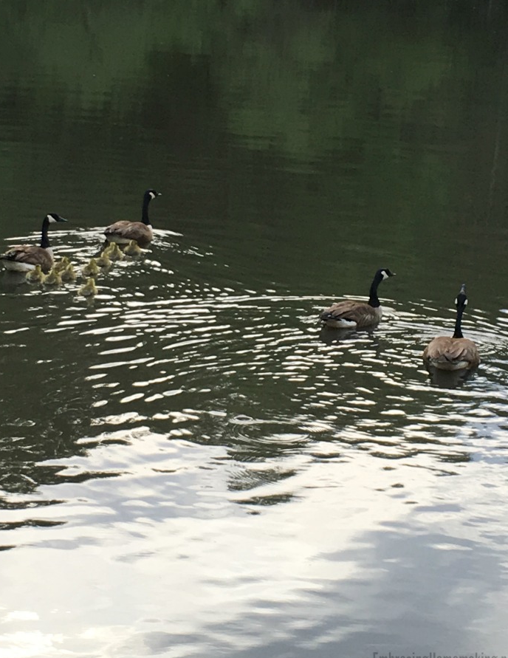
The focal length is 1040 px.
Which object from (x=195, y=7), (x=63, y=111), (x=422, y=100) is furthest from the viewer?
(x=195, y=7)

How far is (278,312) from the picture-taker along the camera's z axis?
17250 mm

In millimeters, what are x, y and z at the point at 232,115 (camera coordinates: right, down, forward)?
(-800, -8116, 39600)

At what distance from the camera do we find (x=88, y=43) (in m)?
51.2

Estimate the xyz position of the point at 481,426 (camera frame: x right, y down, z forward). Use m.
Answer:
(2.87, 1.23, 13.21)

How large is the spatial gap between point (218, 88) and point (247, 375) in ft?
107

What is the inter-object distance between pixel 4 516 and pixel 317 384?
521cm

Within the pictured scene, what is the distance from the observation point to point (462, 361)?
1485 centimetres

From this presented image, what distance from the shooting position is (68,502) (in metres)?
10.8

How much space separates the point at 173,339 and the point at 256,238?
7.34 m

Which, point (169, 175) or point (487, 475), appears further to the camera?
point (169, 175)

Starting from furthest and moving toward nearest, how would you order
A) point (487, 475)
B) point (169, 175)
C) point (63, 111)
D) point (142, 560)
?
1. point (63, 111)
2. point (169, 175)
3. point (487, 475)
4. point (142, 560)

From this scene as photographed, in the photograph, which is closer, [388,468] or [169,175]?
[388,468]

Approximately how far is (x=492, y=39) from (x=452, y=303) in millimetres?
50333

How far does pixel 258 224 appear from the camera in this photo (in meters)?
23.9

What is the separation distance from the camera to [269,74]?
1904 inches

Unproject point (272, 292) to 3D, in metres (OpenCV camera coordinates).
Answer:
(0.32, -0.64, 18.37)

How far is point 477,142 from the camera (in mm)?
36113

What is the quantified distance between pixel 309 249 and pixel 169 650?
545 inches

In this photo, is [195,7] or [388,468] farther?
[195,7]

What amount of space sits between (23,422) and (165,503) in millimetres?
2685

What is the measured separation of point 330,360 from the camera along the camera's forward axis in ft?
50.3

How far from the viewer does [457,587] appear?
9805 millimetres
